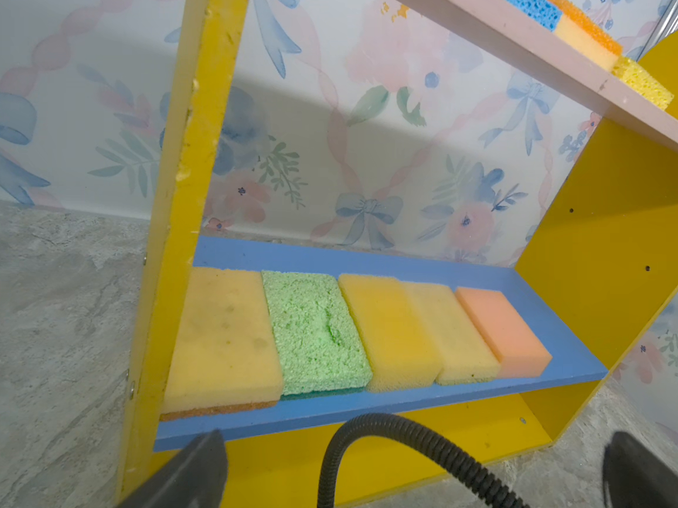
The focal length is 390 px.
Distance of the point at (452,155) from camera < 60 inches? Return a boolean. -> True
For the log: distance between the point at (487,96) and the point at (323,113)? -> 13.0 inches
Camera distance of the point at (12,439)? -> 15.0 inches
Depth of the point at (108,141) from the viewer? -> 24.1 inches
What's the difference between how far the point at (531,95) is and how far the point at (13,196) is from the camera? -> 4.8 inches
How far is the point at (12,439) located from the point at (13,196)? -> 14.4 inches
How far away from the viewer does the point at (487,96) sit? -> 28.4 inches
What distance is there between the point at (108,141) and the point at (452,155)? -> 22.5 inches
